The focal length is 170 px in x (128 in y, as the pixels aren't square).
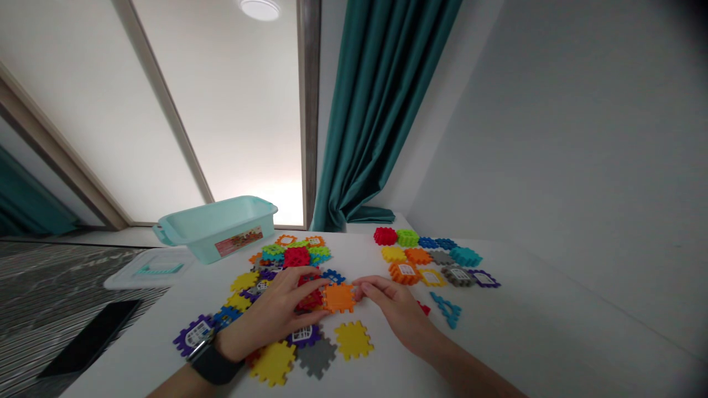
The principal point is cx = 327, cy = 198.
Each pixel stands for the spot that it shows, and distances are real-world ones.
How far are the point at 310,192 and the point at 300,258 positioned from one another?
2.593 feet

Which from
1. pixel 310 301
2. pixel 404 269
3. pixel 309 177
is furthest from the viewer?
pixel 309 177

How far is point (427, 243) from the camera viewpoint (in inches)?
20.62

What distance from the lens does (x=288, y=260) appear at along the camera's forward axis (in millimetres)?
412

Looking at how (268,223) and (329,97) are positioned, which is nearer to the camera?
(268,223)

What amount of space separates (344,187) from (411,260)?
2.083 feet

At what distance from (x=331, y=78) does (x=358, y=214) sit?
3.088 feet

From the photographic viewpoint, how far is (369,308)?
323 millimetres

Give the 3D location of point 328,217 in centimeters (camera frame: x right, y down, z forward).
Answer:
(0.7, 17.0, 115.9)

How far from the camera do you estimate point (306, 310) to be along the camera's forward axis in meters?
0.311

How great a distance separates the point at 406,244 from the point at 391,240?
0.048 m

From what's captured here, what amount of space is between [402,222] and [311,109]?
1019mm

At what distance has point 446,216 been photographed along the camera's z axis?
1.163 meters

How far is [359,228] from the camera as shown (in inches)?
39.17

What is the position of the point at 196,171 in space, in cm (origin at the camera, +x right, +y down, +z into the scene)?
(-91.0, -24.7, 120.2)

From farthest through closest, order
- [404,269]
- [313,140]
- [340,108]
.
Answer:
1. [313,140]
2. [340,108]
3. [404,269]

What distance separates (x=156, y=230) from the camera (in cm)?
37.2

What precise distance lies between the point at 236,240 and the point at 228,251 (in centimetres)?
4.2

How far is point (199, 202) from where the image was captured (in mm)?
1296

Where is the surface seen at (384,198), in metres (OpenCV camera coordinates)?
(0.394, 0.004, 1.189)

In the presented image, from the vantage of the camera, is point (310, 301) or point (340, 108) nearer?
point (310, 301)

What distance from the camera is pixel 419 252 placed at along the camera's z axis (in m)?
0.461
